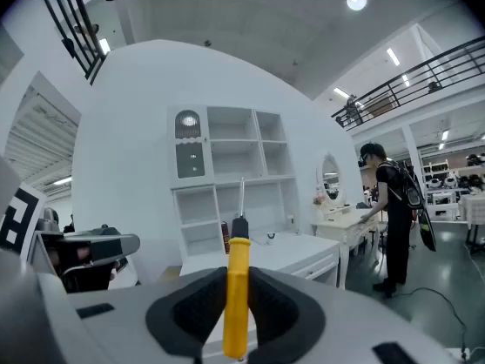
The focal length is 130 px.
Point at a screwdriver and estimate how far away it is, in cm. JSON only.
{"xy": [237, 287], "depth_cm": 9.6}
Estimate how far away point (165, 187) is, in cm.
104.5
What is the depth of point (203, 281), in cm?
7.8
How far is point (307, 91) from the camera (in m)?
3.344
